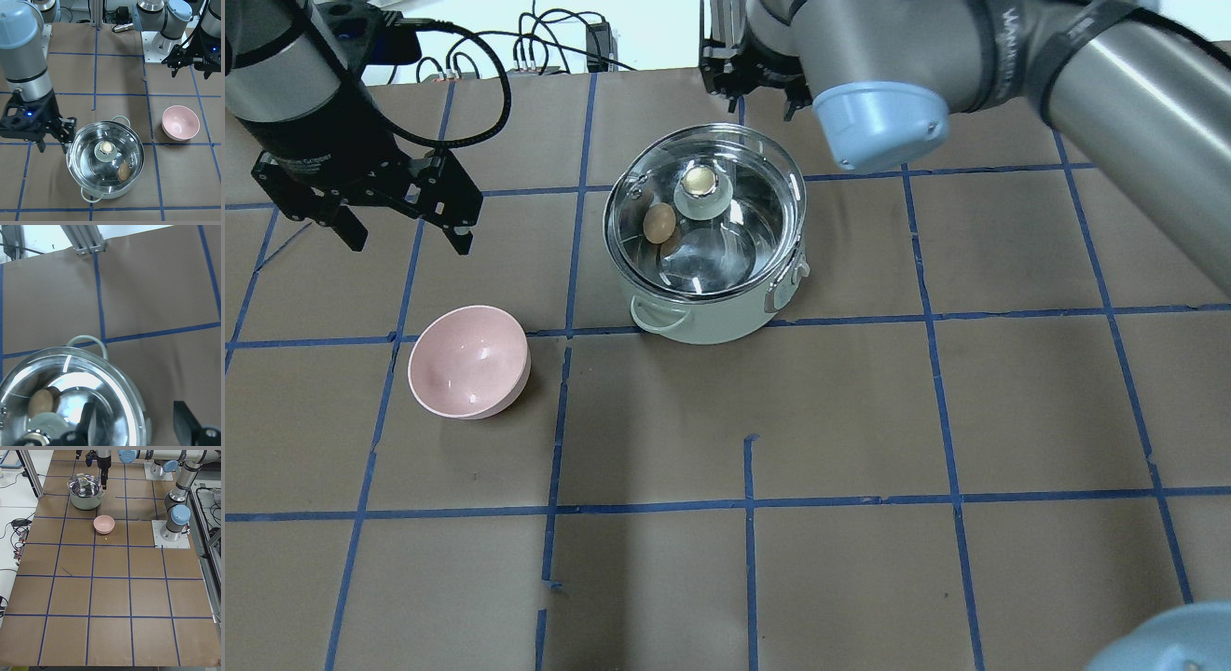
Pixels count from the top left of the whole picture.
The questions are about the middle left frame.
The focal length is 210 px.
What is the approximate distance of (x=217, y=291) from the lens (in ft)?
1.370

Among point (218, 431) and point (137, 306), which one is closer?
point (218, 431)

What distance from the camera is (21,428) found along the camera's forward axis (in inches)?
14.57

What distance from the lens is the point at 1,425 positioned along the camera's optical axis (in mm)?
343

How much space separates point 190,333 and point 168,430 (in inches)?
7.52

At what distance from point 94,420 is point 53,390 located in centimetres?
26.2

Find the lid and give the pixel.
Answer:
[107, 395]

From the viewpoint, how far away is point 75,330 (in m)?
0.468

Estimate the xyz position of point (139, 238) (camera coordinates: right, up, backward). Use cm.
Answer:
(6.6, 21.9, -47.3)

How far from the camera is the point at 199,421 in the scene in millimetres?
387

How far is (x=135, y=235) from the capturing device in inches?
18.76

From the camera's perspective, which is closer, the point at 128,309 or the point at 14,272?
the point at 128,309

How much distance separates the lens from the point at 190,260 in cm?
44.0

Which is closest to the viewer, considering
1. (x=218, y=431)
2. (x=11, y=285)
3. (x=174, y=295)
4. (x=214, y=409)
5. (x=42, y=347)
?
(x=218, y=431)

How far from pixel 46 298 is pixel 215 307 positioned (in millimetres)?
366

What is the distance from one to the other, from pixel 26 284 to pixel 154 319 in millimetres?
314

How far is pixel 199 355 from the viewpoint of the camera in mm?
405

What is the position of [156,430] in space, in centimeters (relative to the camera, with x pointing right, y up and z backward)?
(8.7, -17.9, -40.0)
